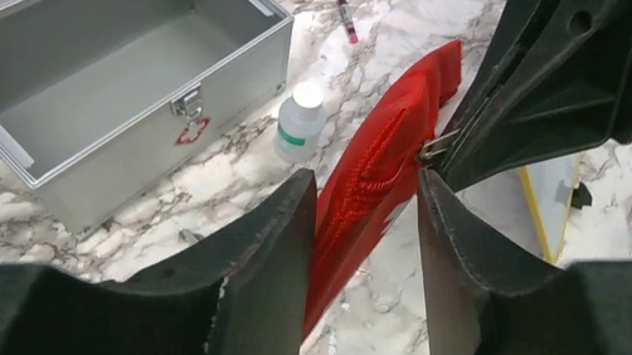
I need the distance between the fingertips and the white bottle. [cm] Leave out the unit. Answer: 31.6
